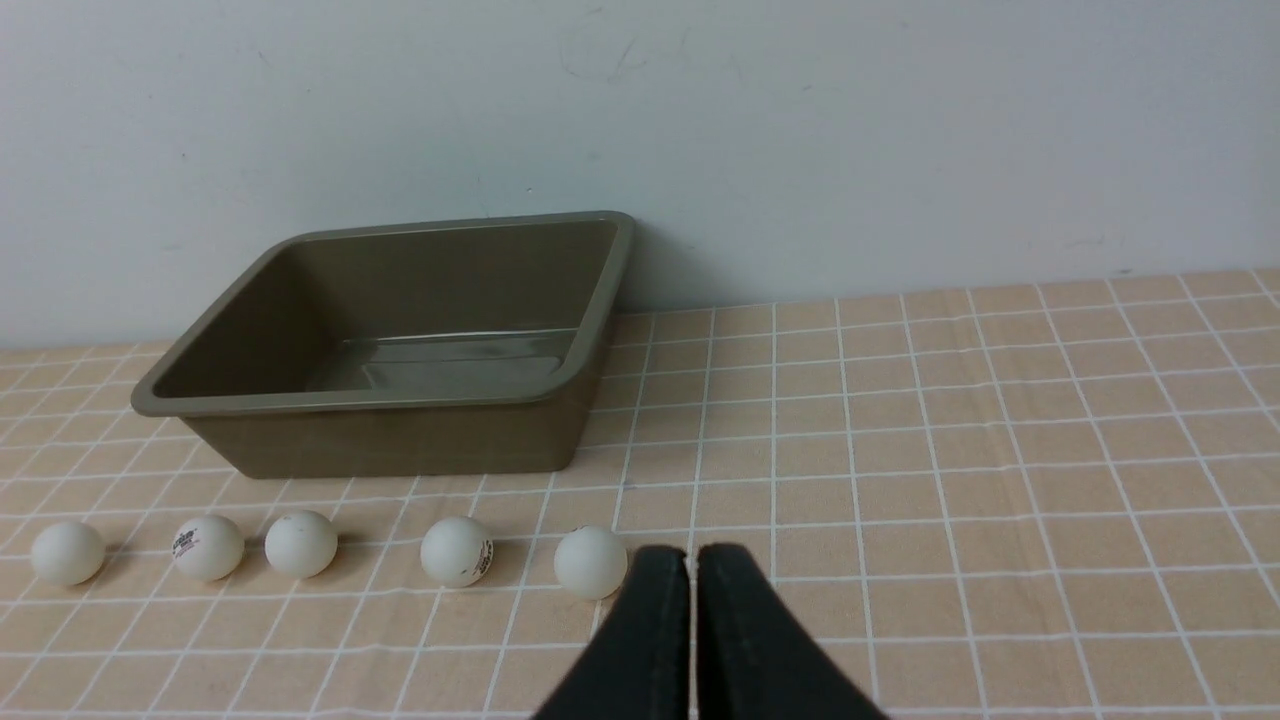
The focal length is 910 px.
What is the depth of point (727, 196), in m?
0.669
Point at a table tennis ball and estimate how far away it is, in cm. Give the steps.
Pixel: (455, 556)
Opposite edges: (420, 552), (492, 552)
Span in the image = 492 - 420 = 72 px
True span: about 4.0 cm
Depth = focal length * true span / span in the image = 910 * 4.0 / 72 = 50.6 cm
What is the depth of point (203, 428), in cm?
59.1
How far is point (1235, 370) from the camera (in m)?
0.563
